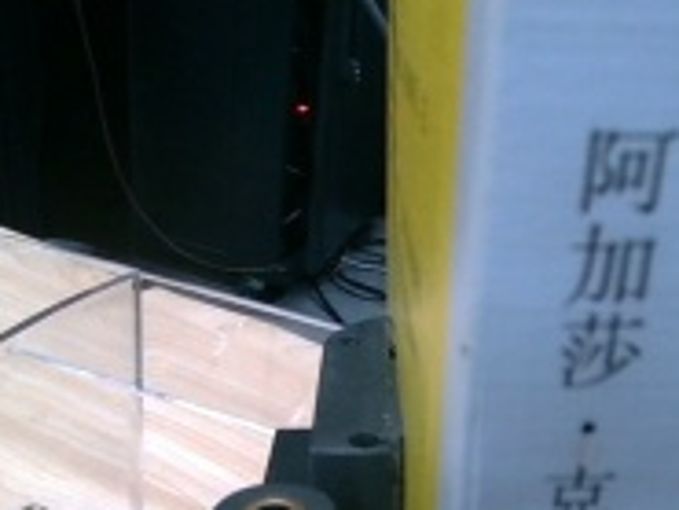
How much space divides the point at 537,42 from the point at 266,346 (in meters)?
0.20

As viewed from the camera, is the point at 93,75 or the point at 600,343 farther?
the point at 93,75

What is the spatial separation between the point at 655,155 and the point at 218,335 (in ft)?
0.66

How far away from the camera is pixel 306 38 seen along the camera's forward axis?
4.989ft

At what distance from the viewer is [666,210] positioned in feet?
0.14

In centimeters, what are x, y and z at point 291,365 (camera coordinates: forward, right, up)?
(23.1, -1.3, -3.2)

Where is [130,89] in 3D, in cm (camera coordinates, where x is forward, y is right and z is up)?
(152.2, -38.0, 30.0)

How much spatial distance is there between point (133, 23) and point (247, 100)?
9.20 inches

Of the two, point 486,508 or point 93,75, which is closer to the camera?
point 486,508

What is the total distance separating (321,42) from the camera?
152.6cm

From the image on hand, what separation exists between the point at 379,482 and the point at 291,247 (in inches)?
64.36

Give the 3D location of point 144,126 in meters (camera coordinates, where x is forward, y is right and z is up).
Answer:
(1.552, -0.362, 0.238)

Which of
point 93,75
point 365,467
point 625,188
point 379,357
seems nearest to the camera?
point 625,188

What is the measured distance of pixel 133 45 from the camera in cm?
148.6

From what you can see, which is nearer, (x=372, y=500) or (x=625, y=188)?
(x=625, y=188)

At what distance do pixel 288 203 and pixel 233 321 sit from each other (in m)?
1.43

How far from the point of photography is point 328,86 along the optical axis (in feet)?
5.10

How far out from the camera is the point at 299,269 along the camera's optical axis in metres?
1.72

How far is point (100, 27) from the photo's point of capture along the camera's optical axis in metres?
1.45

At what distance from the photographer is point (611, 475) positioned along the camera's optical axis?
0.05m

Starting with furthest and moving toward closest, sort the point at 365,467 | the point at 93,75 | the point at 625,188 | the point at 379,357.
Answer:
the point at 93,75
the point at 379,357
the point at 365,467
the point at 625,188

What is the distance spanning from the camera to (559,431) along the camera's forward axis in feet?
0.16

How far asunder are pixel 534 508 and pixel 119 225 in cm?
164.1
